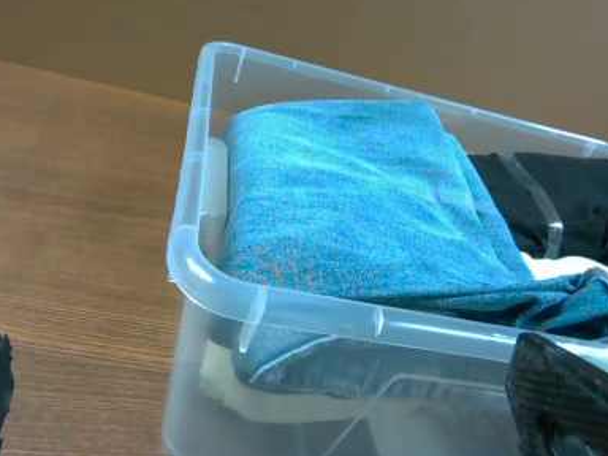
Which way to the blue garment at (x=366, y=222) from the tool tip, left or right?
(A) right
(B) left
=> (A) right
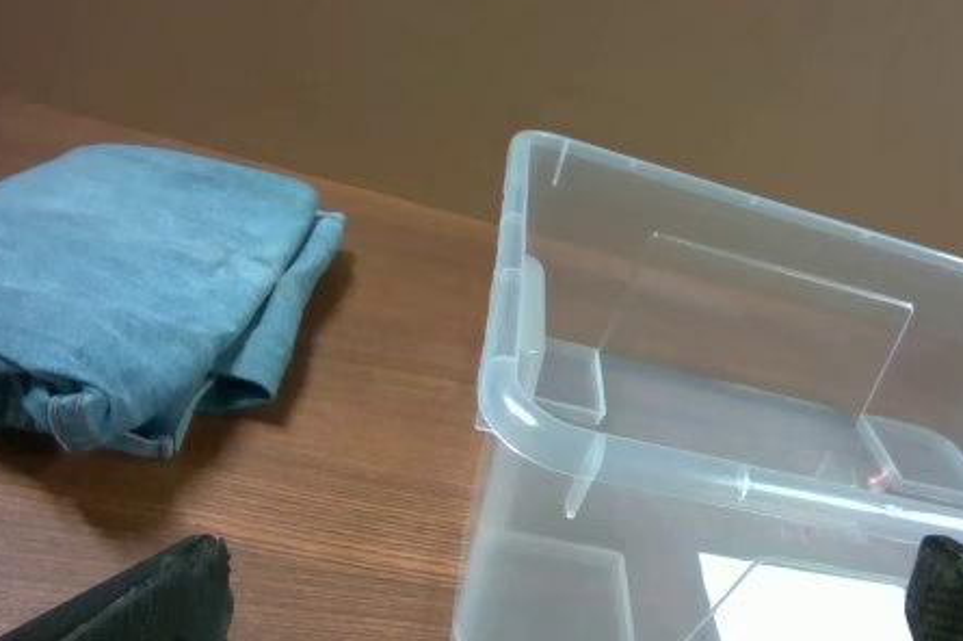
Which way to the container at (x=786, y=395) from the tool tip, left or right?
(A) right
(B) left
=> (A) right
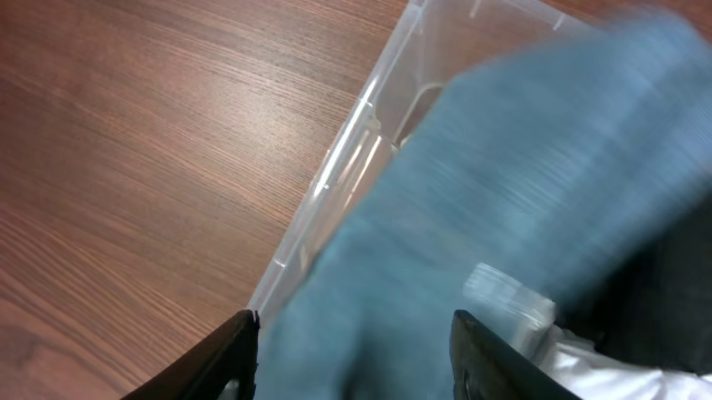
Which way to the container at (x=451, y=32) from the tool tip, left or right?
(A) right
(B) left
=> (A) right
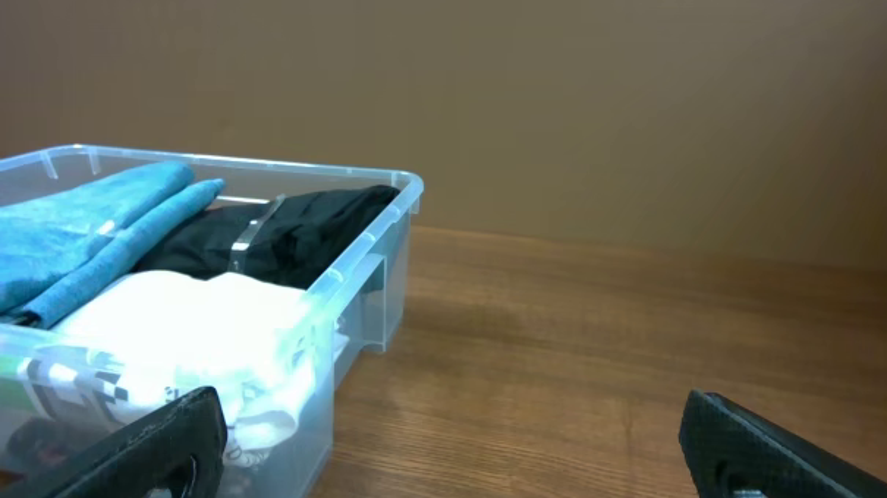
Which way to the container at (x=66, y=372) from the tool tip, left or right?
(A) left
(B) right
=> (A) left
